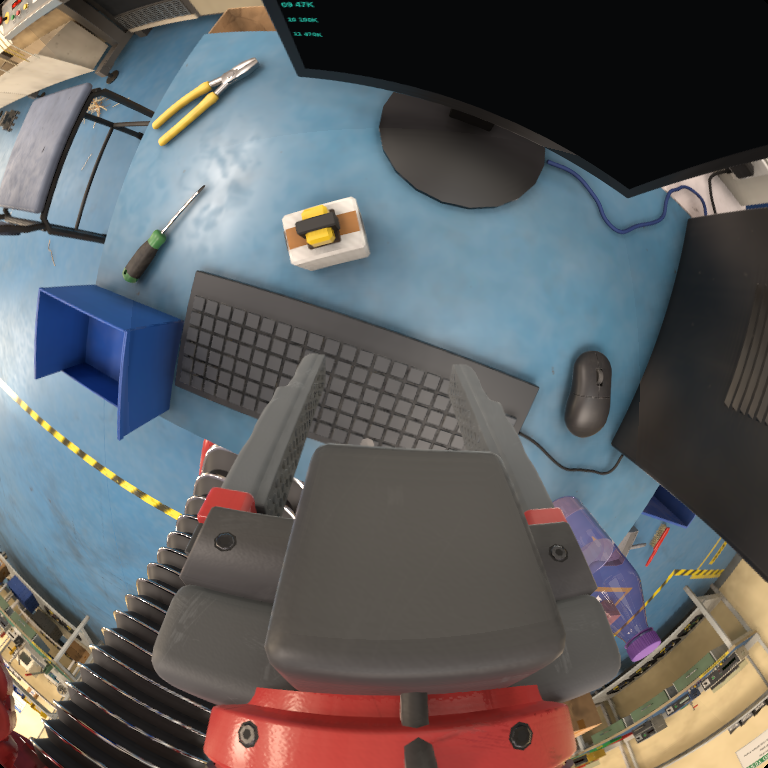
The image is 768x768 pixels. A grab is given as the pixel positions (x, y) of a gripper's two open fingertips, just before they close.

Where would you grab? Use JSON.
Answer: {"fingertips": [[314, 195], [330, 267]]}

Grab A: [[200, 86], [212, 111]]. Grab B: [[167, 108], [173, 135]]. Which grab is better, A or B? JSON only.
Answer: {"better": "A", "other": "finger_hits_object"}

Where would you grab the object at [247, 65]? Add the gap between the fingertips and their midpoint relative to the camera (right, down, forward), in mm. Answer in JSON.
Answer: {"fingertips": [[200, 81], [231, 99]], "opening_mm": 82, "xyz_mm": [-227, -396, 267]}

